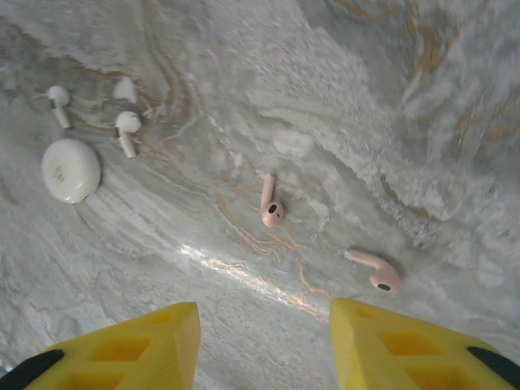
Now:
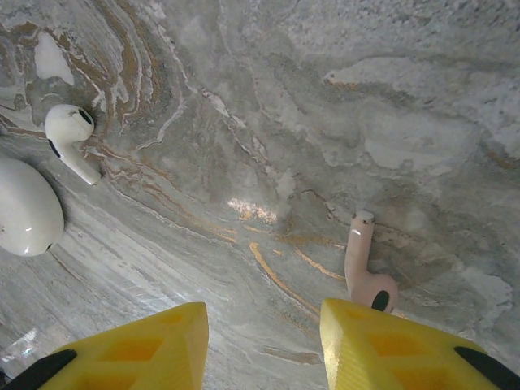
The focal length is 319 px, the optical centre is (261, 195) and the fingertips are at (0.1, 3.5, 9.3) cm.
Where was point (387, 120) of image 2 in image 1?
[283, 133]
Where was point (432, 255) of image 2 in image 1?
[299, 195]
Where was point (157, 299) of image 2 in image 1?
[150, 237]
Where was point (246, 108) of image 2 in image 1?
[225, 123]
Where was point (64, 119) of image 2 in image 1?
[129, 118]
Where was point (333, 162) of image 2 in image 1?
[260, 150]
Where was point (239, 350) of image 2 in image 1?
[197, 268]
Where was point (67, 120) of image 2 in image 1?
[130, 119]
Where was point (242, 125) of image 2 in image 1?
[222, 131]
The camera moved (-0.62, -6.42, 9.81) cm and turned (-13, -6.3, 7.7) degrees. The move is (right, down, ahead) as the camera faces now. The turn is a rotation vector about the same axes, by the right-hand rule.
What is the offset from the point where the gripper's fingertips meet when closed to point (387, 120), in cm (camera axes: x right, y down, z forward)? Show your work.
In image 1: (283, 133)
Lens distortion: small
Corrected for the turn = (283, 133) rotated by (13, 6.3, -7.7) degrees = (307, 47)
Parallax in x = 307 − 387 = -80 px
Pixels from centre = 307 − 261 = 46 px
Depth = (focal length × move right − pixels from centre × move ahead) ÷ parallax = (319 × (-0.62) − 46 × 9.81) ÷ (-80) = (-197.78 − 451.26) ÷ (-80) = -649.04 ÷ (-80) = 8.1 cm
Right of the camera = (x − centre x) × depth ÷ focal length = (387 − 261) × 8.1 ÷ 319 = 3.2 cm
Down from the camera = (y − centre y) × depth ÷ focal length = (120 − 195) × 8.1 ÷ 319 = -1.9 cm
From the fingertips = (right, down, depth) − fingertips = (3.2, -1.9, 8.1) − (0.1, 3.5, 9.3) = (3.1, -5.4, -1.2) cm
Between the fingers? no
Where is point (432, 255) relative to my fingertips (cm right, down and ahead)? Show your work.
In image 1: (299, 195)
Lens distortion: small
Corrected for the turn = (299, 195) rotated by (13, 6.3, -7.7) degrees = (331, 113)
Parallax in y = 113 − 255 = -142 px
Pixels from centre = 113 − 195 = -82 px
Depth = (focal length × move down − pixels from centre × move ahead) ÷ parallax = (319 × (-6.42) − (-82) × 9.81) ÷ (-142) = (-2047.98 − (-804.42)) ÷ (-142) = -1243.56 ÷ (-142) = 8.8 cm
Right of the camera = (x − centre x) × depth ÷ focal length = (432 − 261) × 8.8 ÷ 319 = 4.7 cm
Down from the camera = (y − centre y) × depth ÷ focal length = (255 − 195) × 8.8 ÷ 319 = 1.7 cm
From the fingertips = (right, down, depth) − fingertips = (4.7, 1.7, 8.8) − (0.1, 3.5, 9.3) = (4.6, -1.8, -0.5) cm
Between the fingers? no
